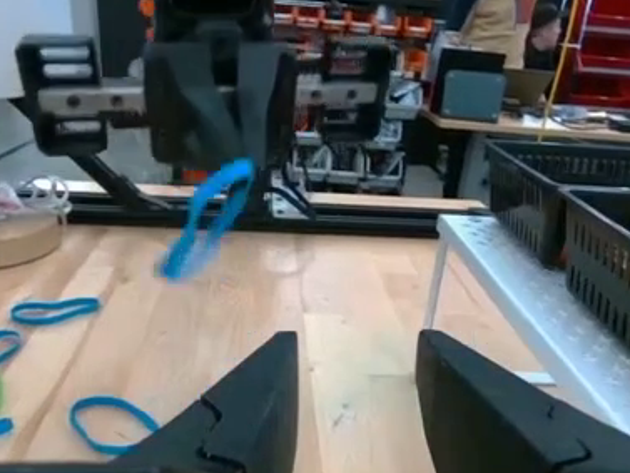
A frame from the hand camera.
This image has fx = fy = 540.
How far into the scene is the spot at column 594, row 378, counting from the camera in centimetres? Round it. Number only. 22
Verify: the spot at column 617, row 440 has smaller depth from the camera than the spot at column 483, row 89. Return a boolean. True
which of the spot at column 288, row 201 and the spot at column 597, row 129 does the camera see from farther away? spot at column 597, row 129
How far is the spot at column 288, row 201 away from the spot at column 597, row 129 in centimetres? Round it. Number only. 210
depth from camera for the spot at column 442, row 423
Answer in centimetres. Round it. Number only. 9
